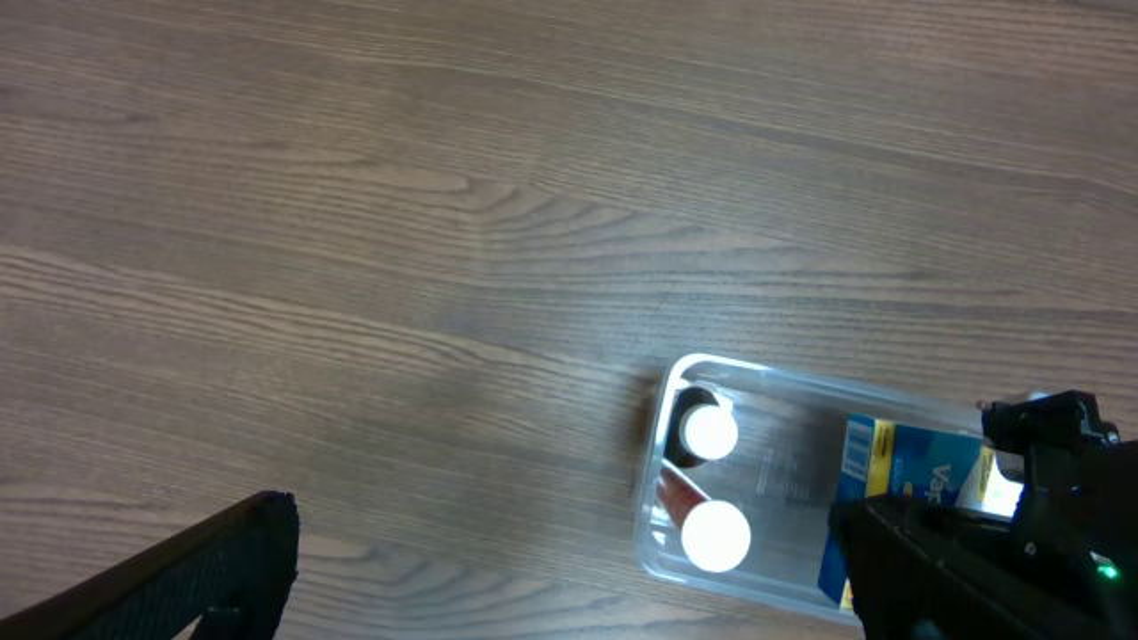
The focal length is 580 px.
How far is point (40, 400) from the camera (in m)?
0.42
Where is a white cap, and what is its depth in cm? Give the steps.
Pixel: (717, 530)
Edge pixels: (715, 500), (715, 571)
Size in the image = 571 - 500 = 71 px
Actual size ≈ 3.5 cm
Depth = focal length × actual size / size in the image = 580 × 3.5 / 71 = 28.6 cm
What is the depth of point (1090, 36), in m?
0.48
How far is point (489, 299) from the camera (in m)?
0.44
